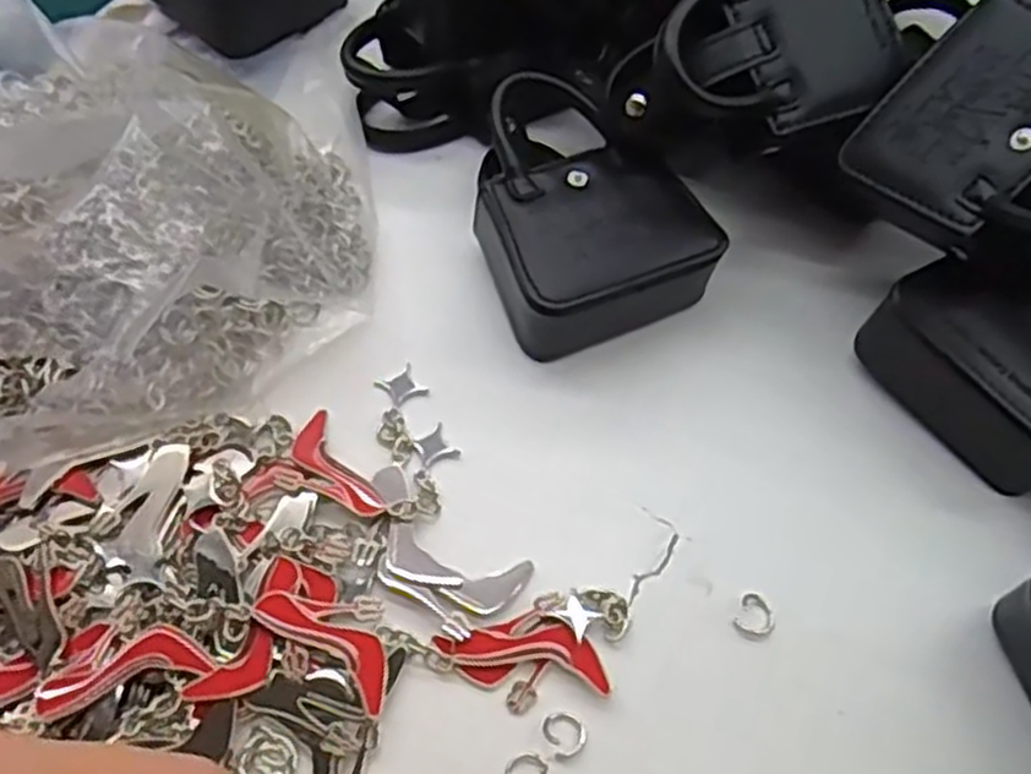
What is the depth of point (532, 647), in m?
0.271
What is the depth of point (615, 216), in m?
0.322
